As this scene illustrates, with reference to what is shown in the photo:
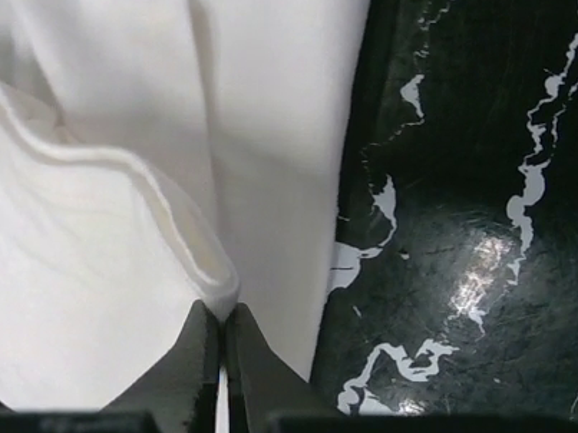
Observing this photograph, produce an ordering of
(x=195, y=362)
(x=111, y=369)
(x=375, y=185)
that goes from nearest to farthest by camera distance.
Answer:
1. (x=195, y=362)
2. (x=375, y=185)
3. (x=111, y=369)

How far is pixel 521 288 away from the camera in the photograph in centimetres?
17.1

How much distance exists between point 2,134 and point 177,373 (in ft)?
0.537

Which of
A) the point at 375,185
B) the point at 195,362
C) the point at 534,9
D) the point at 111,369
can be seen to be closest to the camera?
the point at 195,362

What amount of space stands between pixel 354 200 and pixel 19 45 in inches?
5.69

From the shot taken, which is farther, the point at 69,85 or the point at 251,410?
the point at 69,85

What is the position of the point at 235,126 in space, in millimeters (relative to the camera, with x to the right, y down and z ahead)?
(-18, -29, 184)

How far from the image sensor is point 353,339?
205mm

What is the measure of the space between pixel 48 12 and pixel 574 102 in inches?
6.58

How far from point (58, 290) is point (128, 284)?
0.158 ft

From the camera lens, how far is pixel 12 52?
0.217 meters

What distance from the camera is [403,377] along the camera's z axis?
20.1 cm

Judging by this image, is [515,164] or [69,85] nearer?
[515,164]

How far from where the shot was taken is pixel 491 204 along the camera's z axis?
0.546ft

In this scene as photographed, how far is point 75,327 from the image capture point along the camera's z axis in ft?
0.830

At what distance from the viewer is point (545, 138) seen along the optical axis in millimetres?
154

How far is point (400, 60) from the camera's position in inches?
6.42

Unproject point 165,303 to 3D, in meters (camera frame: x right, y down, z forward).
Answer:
(-0.048, 0.034, 0.215)

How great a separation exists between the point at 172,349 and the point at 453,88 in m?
0.105

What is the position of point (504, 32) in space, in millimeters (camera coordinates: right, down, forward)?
(54, -46, 150)

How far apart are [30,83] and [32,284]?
0.096m

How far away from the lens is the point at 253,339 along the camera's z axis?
11.2 centimetres

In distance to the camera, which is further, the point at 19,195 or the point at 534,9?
the point at 19,195
